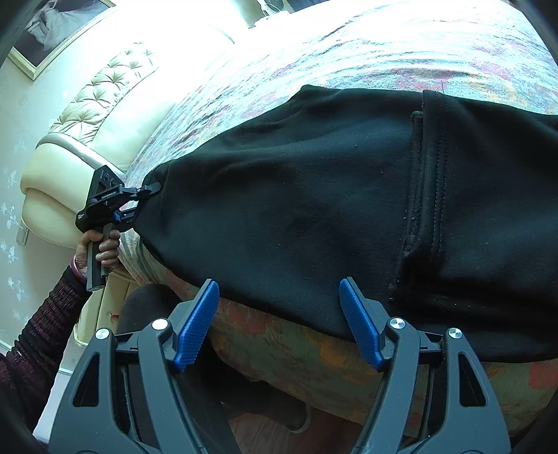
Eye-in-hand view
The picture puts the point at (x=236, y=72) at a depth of 0.59 metres.
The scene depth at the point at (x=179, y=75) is 0.89 metres.
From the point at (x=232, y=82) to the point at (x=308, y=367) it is 0.69 metres.
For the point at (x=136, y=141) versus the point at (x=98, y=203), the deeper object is the point at (x=136, y=141).
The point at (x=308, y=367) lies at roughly 0.13 metres from the camera.
